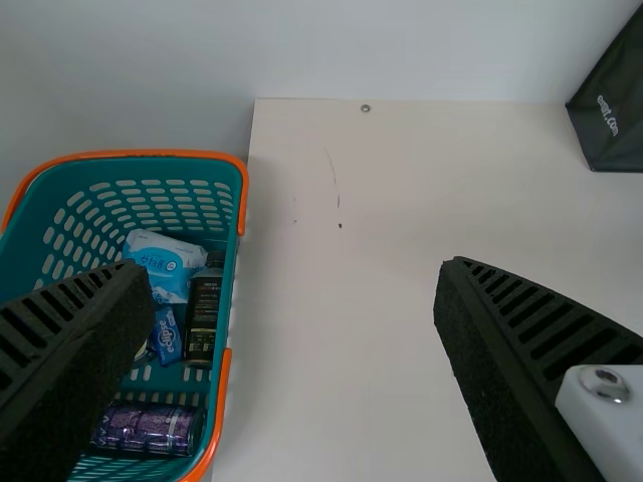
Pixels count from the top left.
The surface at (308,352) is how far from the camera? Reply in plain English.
Somewhere near 43.0 cm.
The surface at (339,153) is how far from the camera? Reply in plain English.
Somewhere near 55.9 cm.
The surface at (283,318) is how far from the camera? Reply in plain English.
Somewhere near 44.9 cm.
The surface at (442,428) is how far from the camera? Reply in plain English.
Somewhere near 39.5 cm.
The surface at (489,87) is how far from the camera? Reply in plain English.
Somewhere near 58.1 cm.
